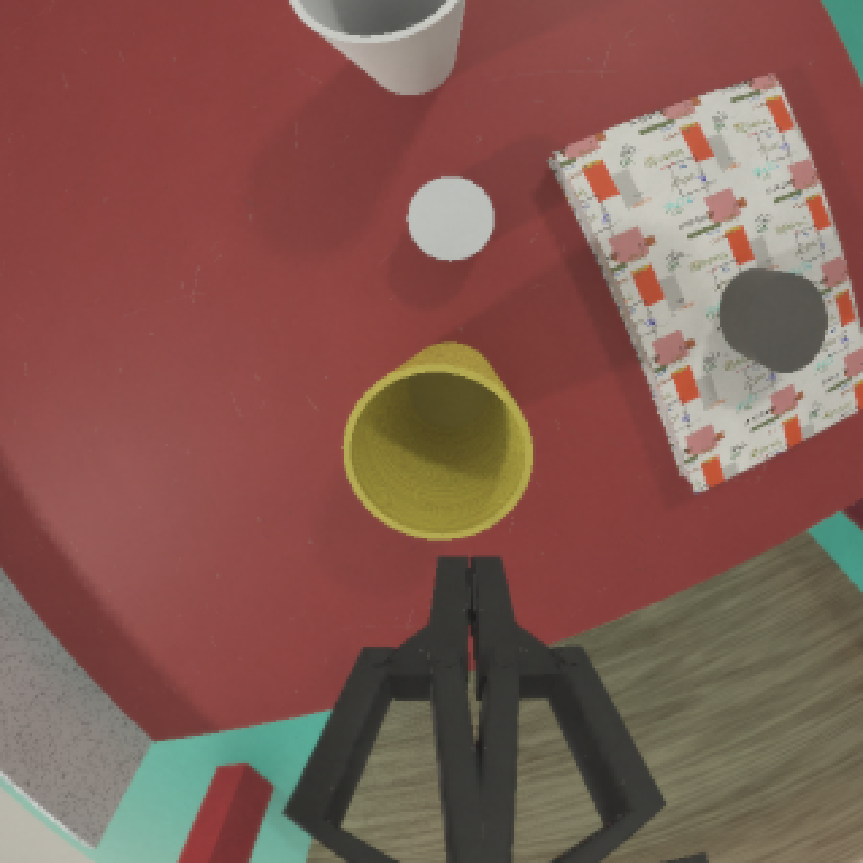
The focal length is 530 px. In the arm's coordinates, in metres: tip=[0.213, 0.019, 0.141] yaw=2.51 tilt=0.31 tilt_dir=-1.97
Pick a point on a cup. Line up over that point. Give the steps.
Cup: at (439, 445)
Spot straight below the gripper: (473, 393)
Offset right in the picture ≈ -0.016 m
Offset up in the picture ≈ -0.023 m
Picture right, in the arm's axes = (cos(yaw), sin(yaw)) = (cos(2.51), sin(2.51)) = (-0.807, 0.590)
Picture up, in the arm's axes = (-sin(yaw), cos(yaw)) = (-0.590, -0.807)
Move = offset right × picture right + offset up × picture up = -0.016 × (-0.807, 0.590) + (-0.023) × (-0.590, -0.807) = (0.026, 0.009) m
Goal = tip + move = (0.213, 0.019) + (0.026, 0.009) = (0.239, 0.028) m
Distance to move = √(0.026² + 0.009²) = 0.028 m
Lined up to begin with (within 0.02 m)? 0.028 ≥ 0.02, so no
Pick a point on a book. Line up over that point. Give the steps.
Book: at (683, 252)
Spot straight below the gripper: (473, 393)
Offset right in the picture ≈ 0.103 m
Offset up in the picture ≈ 0.088 m
Picture right, in the arm's axes = (cos(yaw), sin(yaw)) = (cos(2.51), sin(2.51)) = (-0.807, 0.590)
Picture up, in the arm's axes = (-sin(yaw), cos(yaw)) = (-0.590, -0.807)
Move = offset right × picture right + offset up × picture up = 0.103 × (-0.807, 0.590) + 0.088 × (-0.590, -0.807) = (-0.135, -0.010) m
Goal = tip + move = (0.213, 0.019) + (-0.135, -0.010) = (0.078, 0.009) m
Distance to move = √((-0.135)² + (-0.010)²) = 0.135 m
Lined up to begin with (within 0.02 m)? 0.135 ≥ 0.02, so no
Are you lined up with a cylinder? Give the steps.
Cylinder: at (450, 217)
Spot straight below the gripper: (473, 393)
Offset right in the picture ≈ -0.014 m
Offset up in the picture ≈ 0.095 m
Picture right, in the arm's axes = (cos(yaw), sin(yaw)) = (cos(2.51), sin(2.51)) = (-0.807, 0.590)
Picture up, in the arm's axes = (-sin(yaw), cos(yaw)) = (-0.590, -0.807)
Move = offset right × picture right + offset up × picture up = -0.014 × (-0.807, 0.590) + 0.095 × (-0.590, -0.807) = (-0.045, -0.085) m
Goal = tip + move = (0.213, 0.019) + (-0.045, -0.085) = (0.168, -0.066) m
Distance to move = √((-0.045)² + (-0.085)²) = 0.096 m
Lined up (within 0.02 m)? 0.096 ≥ 0.02, so no
